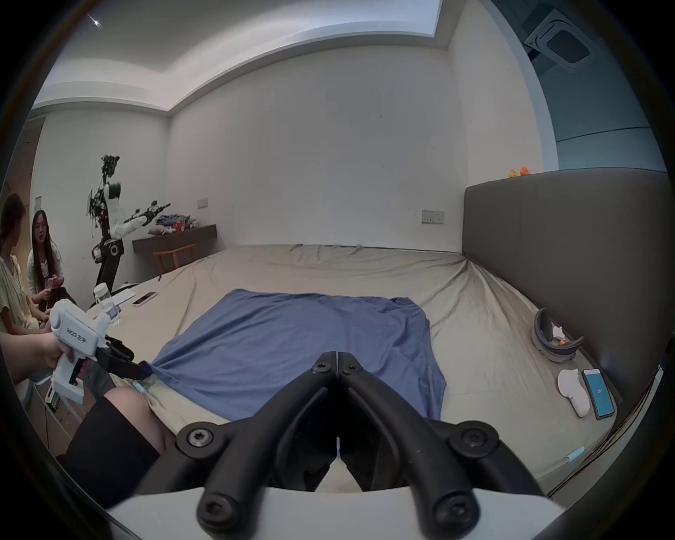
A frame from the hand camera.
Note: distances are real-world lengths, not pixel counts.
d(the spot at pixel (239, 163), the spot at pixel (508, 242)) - 207 centimeters
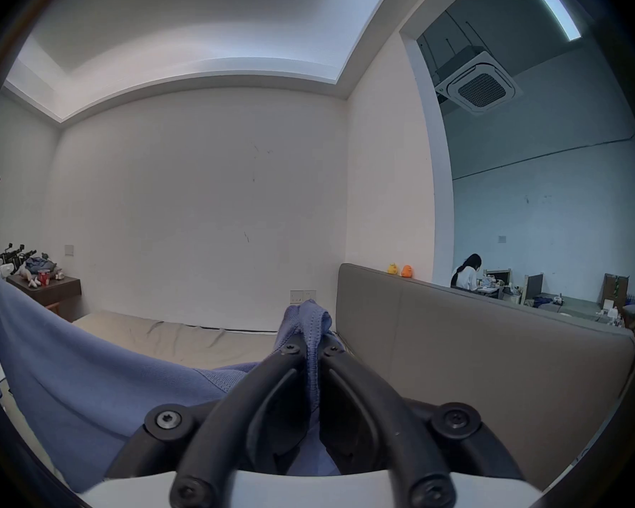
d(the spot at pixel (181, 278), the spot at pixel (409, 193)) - 142 centimeters
